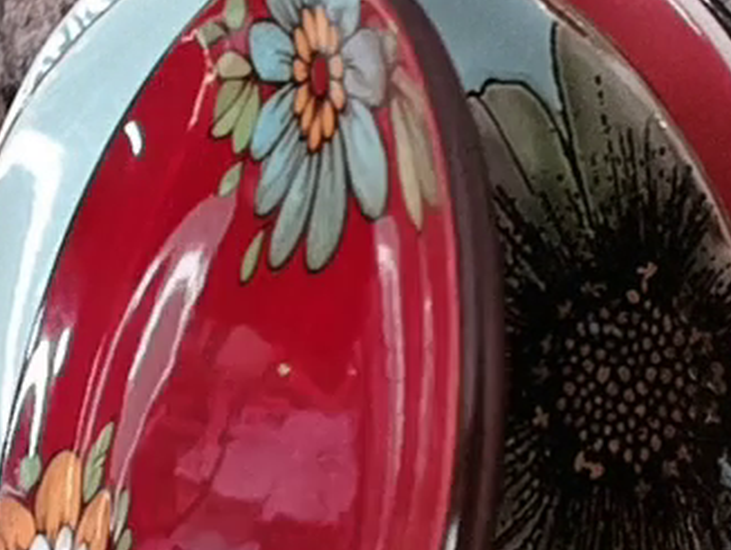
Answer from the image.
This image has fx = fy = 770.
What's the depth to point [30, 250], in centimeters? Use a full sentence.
The estimated depth of point [30, 250] from the camera is 17.6 centimeters.
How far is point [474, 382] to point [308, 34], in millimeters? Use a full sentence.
The estimated distance from point [308, 34] to point [474, 382] is 61 millimeters.
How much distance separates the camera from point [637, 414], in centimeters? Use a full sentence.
The distance from the camera to point [637, 414] is 10.3 centimeters.
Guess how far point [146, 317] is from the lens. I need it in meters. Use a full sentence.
Looking through the camera, point [146, 317] is about 0.129 meters away.
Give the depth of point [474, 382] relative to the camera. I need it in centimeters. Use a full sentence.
Relative to the camera, point [474, 382] sits at a depth of 6.4 centimeters.
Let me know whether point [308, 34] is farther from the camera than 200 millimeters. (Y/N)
N
